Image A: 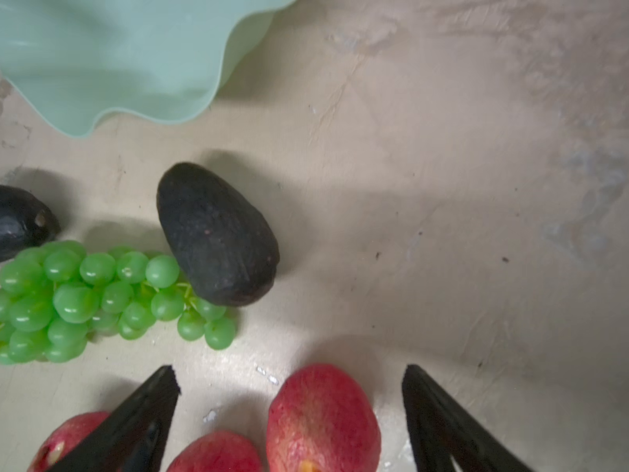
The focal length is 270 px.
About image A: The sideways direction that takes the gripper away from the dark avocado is right.
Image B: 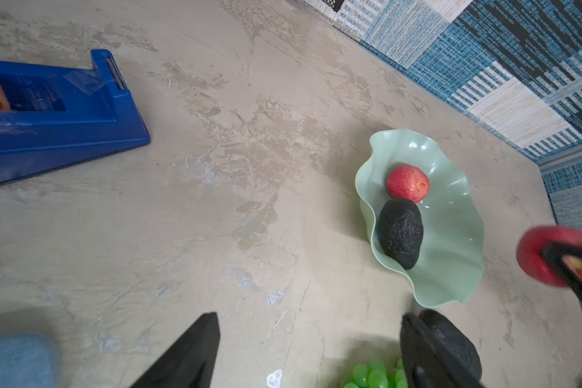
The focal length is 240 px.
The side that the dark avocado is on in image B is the right.
